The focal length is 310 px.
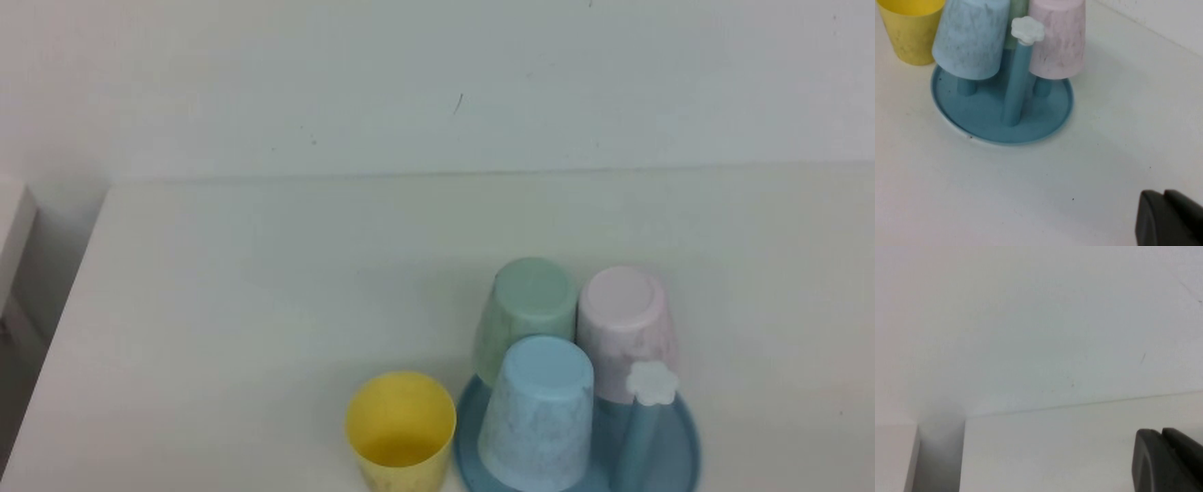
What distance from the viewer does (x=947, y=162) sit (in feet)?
1.131

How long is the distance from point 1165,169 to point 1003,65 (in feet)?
0.828

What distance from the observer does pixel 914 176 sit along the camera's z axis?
1.079 feet

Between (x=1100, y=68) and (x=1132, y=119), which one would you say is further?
(x=1100, y=68)

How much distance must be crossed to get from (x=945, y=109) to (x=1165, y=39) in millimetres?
425

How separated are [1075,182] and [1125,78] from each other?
0.213 metres

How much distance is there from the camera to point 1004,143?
36.6cm

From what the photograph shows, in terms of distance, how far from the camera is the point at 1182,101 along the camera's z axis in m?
0.486

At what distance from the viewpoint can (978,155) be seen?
1.172ft

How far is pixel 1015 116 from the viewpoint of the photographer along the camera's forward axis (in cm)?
37.6

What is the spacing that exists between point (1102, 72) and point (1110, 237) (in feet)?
0.844

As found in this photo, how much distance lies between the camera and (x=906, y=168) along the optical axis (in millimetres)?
332

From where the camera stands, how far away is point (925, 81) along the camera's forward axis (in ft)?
1.328

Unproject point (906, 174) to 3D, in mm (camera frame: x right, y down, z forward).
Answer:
(-137, 47, 327)

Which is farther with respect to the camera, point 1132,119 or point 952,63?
point 1132,119

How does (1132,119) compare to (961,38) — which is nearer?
(961,38)

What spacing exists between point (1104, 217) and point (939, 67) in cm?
27.9

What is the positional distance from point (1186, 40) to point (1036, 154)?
0.388 m

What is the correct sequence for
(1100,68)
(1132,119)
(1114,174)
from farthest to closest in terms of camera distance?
1. (1100,68)
2. (1132,119)
3. (1114,174)

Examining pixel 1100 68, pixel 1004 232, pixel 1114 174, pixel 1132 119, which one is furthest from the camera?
pixel 1100 68

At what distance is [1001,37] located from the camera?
324 mm

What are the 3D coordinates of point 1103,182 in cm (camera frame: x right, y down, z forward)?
(7.9, 6.3, 37.2)

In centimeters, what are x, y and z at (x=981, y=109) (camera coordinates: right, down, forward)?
(-7.2, -2.6, 39.3)
